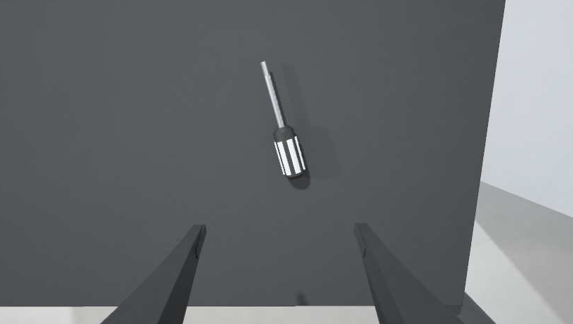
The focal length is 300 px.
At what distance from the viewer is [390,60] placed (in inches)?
9.30

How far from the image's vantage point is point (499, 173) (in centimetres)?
70.9

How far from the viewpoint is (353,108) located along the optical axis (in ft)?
0.797

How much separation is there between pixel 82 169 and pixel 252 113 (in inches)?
5.85

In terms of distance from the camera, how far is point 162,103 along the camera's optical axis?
0.239 m

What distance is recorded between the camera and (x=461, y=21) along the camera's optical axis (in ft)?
0.761

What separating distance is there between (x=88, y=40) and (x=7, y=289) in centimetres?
23.3

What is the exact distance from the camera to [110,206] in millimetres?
255

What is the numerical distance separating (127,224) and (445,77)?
287mm

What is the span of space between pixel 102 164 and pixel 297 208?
0.166 m

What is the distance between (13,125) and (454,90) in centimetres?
35.2

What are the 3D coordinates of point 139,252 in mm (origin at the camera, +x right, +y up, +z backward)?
(-129, -79, -263)

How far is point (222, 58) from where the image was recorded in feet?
0.765

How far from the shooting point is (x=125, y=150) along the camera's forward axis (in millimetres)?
246

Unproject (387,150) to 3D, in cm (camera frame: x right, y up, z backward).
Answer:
(8.3, 1.0, -25.0)

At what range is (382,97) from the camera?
0.793 ft

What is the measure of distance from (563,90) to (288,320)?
113.6 centimetres

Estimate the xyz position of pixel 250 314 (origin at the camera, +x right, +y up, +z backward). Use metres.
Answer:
(-0.146, -0.617, -1.216)
